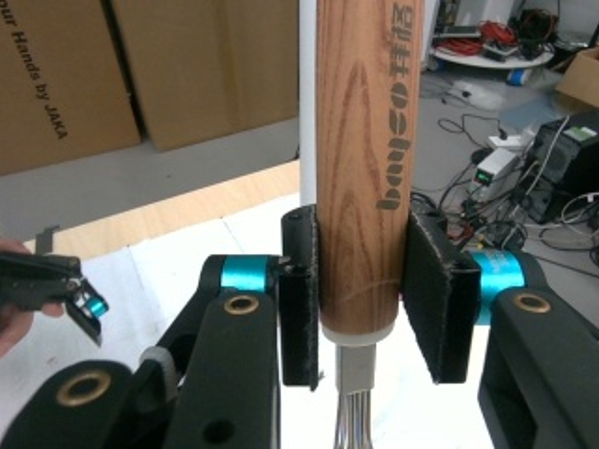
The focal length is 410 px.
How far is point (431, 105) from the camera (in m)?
2.25
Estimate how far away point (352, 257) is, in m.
0.09
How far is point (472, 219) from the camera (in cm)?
150.7
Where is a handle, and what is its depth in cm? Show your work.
Pixel: (362, 141)
Opposite edges: (317, 173), (410, 173)
Size in the image = 410 - 317 = 93 px
True size: about 2.1 cm
Depth = focal length * true size / size in the image = 410 * 2.1 / 93 = 9.3 cm
